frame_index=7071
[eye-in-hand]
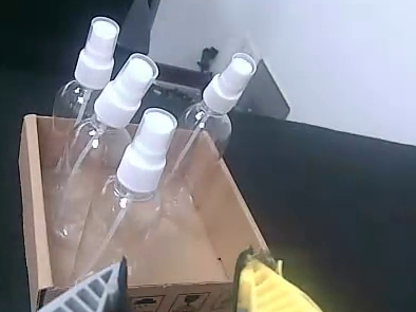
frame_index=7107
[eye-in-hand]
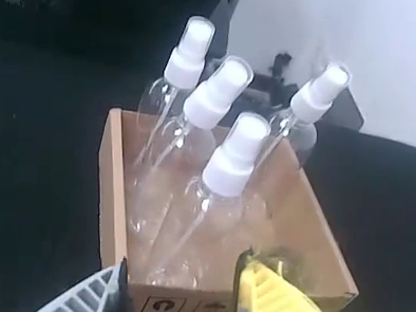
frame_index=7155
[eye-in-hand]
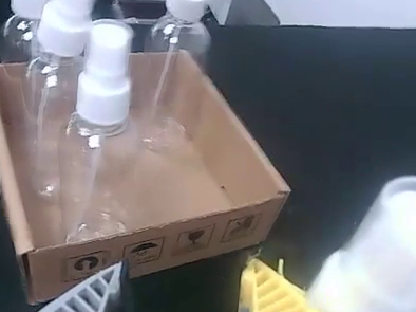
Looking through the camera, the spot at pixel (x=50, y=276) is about 0.245m away.
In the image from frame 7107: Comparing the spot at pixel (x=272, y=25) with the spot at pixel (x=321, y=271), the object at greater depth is the spot at pixel (x=272, y=25).
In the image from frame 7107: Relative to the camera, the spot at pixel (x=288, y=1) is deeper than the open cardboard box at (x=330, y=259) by 1.554m.
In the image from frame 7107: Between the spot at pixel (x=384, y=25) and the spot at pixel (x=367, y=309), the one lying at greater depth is the spot at pixel (x=384, y=25).
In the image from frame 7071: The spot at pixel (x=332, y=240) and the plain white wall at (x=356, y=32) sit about 0.823m from each other.
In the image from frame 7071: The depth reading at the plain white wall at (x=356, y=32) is 1.156m.
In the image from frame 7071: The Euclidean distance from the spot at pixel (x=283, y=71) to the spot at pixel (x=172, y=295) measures 1.248m.
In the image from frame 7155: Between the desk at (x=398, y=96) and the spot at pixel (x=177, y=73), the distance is 0.254m.
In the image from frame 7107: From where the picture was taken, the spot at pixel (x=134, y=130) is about 0.373m away.
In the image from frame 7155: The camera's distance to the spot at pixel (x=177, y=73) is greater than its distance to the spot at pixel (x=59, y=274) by 0.100m.
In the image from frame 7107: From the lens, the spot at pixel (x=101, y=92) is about 0.464m away.
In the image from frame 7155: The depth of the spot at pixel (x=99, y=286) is 0.115m.
